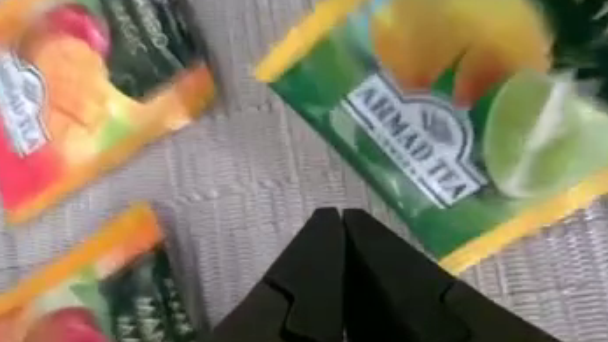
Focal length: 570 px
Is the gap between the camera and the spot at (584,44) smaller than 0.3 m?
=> Yes.
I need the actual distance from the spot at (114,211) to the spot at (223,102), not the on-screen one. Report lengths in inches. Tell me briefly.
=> The spot at (114,211) and the spot at (223,102) are 1.7 in apart.
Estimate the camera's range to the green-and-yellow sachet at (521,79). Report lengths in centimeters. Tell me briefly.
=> Measured from the camera, the green-and-yellow sachet at (521,79) is 12.8 cm away.
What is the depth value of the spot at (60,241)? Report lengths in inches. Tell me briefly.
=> In camera coordinates, the spot at (60,241) has a depth of 6.3 in.
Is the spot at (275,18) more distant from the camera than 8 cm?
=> Yes.
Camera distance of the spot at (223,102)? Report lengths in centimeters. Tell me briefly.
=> Looking through the camera, the spot at (223,102) is about 15.0 cm away.
